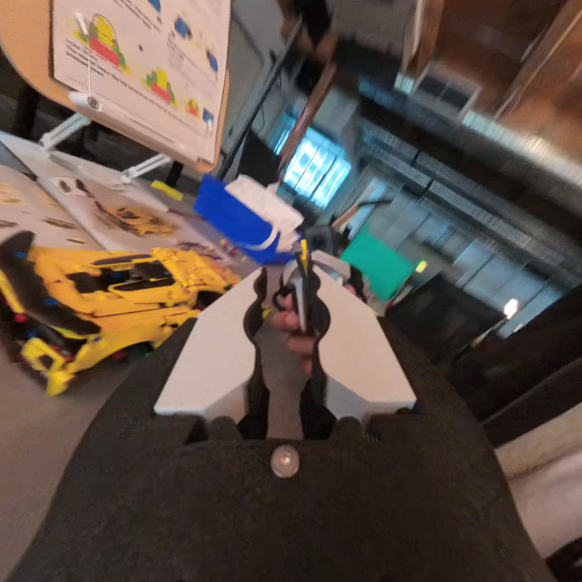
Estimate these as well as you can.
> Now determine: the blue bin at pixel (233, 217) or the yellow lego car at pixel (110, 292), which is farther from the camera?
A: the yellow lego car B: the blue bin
B
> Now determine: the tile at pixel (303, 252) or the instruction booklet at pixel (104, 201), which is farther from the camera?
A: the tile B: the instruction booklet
B
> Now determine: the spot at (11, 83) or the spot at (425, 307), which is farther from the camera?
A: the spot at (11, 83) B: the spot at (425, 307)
A
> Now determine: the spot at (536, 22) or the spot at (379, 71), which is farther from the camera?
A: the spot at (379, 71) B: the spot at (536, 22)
B
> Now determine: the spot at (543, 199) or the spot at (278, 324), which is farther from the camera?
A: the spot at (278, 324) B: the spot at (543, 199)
B
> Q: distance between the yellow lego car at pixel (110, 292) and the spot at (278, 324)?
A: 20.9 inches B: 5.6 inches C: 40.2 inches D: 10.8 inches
B
